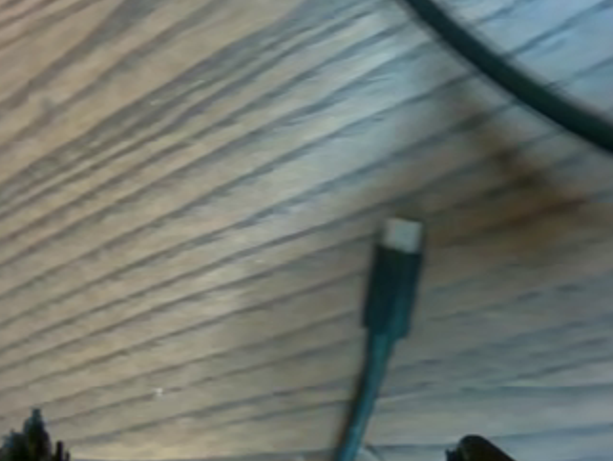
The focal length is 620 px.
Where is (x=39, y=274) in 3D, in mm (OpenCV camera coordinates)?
(-80, 13, 181)

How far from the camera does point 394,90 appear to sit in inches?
5.70

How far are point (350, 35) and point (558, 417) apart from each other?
10.0 centimetres

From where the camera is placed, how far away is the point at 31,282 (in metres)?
0.18

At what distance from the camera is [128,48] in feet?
0.54

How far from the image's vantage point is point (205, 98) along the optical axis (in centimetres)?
15.9

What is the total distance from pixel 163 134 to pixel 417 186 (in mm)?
68

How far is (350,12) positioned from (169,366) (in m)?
0.10

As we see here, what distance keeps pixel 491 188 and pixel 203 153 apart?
72mm

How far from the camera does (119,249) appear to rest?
172 millimetres

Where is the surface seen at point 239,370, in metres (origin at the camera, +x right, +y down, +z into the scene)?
(-0.018, 0.037, 0.165)

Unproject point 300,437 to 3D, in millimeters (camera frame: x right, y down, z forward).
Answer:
(-2, 54, 162)

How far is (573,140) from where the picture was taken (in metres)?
0.14

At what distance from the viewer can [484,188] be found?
0.14 m

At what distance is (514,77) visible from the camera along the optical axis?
137mm

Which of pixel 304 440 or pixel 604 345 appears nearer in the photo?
pixel 604 345

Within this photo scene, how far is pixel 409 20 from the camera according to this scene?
14.2cm

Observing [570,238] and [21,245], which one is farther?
[21,245]

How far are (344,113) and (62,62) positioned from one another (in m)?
0.08

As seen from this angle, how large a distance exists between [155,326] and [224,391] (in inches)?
1.04
